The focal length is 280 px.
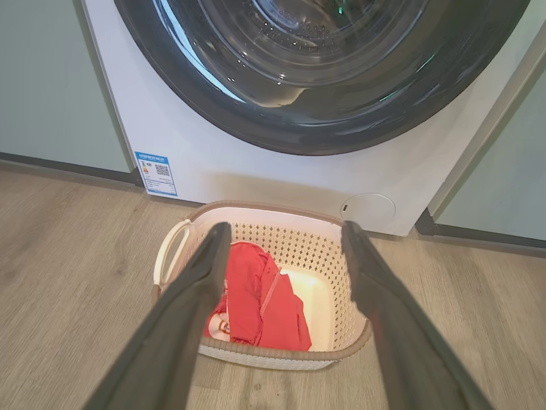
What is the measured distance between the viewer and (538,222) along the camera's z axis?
20.77 inches

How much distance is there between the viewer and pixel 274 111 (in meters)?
0.41

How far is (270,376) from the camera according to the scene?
1.443ft

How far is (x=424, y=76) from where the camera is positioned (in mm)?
334

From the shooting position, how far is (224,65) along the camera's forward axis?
0.40 metres

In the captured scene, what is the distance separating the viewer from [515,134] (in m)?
0.40

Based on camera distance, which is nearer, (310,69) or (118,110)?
(310,69)

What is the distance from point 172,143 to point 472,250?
2.334 feet

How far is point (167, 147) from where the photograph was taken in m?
0.54

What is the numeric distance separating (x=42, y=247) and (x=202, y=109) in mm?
459

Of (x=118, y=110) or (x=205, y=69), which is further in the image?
(x=118, y=110)

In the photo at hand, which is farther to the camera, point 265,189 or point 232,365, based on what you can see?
point 265,189

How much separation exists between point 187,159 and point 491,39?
0.50 meters

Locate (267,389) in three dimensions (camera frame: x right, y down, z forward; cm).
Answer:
(-0.8, 27.8, 42.8)

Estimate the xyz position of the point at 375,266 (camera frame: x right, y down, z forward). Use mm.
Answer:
(29, 18, 78)

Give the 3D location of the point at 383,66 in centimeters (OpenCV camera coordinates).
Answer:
(14.4, -18.3, 35.2)

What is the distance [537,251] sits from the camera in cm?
65.4

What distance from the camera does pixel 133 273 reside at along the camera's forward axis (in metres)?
0.56

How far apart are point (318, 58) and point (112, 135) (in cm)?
41.0

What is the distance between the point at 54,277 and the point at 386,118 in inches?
25.38

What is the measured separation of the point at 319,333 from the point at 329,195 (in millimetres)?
254
